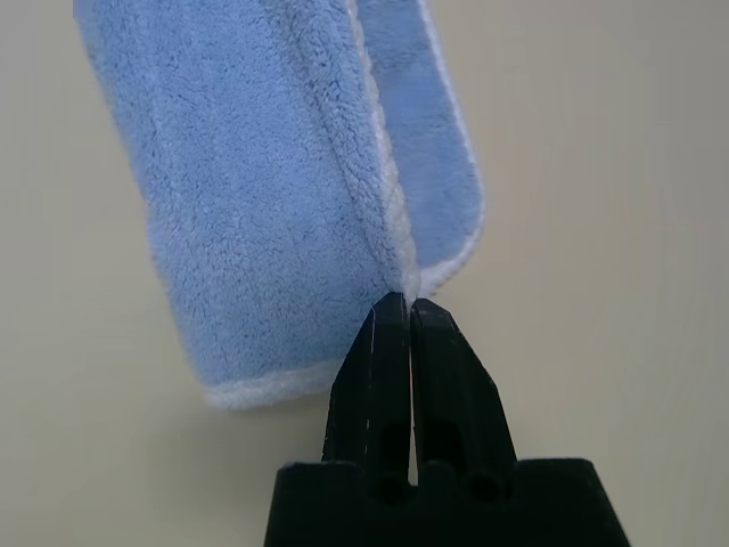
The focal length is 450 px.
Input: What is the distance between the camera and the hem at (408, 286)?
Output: 14 centimeters.
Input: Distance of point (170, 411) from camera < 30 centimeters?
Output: Yes.
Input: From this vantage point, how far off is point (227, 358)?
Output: 15 centimeters.
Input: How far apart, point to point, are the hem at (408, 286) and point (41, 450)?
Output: 13 centimeters.
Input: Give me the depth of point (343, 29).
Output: 15 centimeters.
